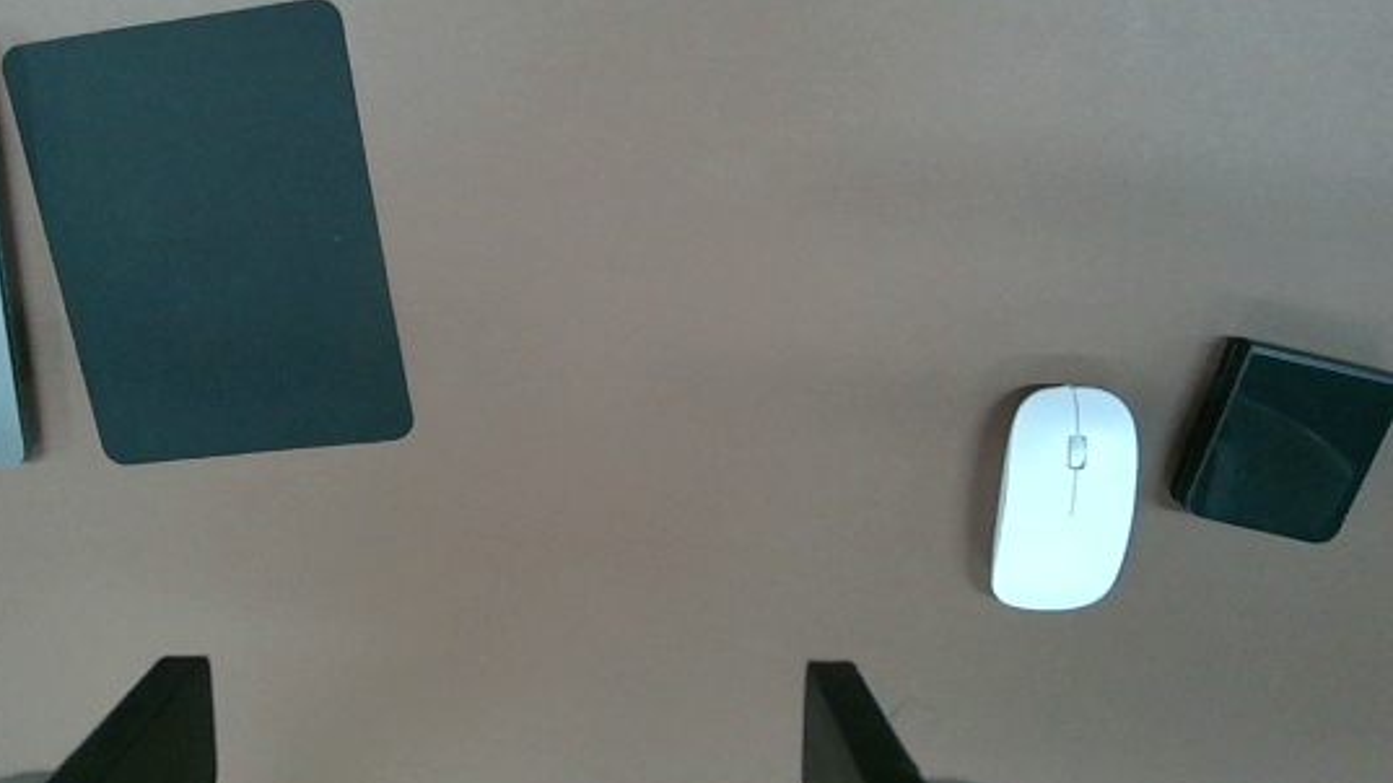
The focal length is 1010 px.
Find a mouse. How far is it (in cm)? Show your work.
Location: (1070, 496)
Opposite edges: (1000, 492), (1134, 506)
Size in pixels = sqrt((1134 - 1000)**2 + (506 - 492)**2) = 135 px
Actual size ~ 6.0 cm
Depth = focal length * actual size / size in pixels = 1010 * 6.0 / 135 = 44.9 cm
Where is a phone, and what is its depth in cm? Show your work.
Location: (1285, 439)
Opposite edges: (1263, 530), (1305, 354)
Size in pixels = sqrt((1305 - 1263)**2 + (530 - 354)**2) = 181 px
Actual size ~ 8.4 cm
Depth = focal length * actual size / size in pixels = 1010 * 8.4 / 181 = 46.9 cm
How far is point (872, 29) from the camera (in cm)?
43.0
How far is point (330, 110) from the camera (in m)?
0.456
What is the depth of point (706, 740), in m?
0.526
